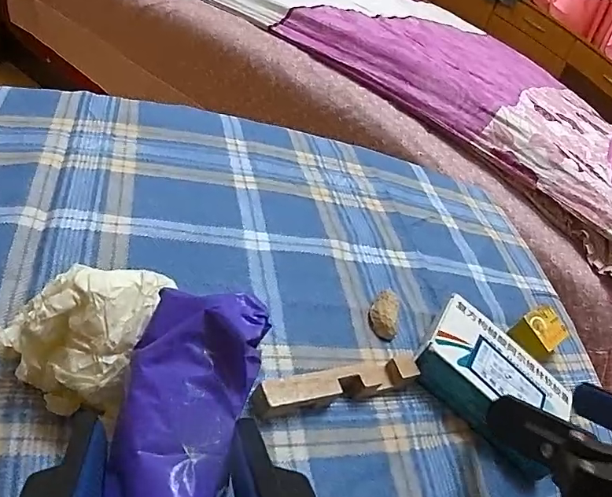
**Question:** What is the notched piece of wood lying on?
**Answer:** It is lying on the blue plaid cloth.

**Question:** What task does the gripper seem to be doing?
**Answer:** Picking up a purple item

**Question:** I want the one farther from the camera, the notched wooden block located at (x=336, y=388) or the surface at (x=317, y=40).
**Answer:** surface at (x=317, y=40)

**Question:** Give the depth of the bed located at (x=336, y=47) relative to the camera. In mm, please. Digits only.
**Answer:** 826

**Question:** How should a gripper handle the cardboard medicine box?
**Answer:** Grip it gently by its sides so the cardboard isn't crushed.

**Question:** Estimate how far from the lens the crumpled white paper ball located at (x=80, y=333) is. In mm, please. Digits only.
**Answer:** 120

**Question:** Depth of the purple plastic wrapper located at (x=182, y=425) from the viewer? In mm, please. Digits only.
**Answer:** 104

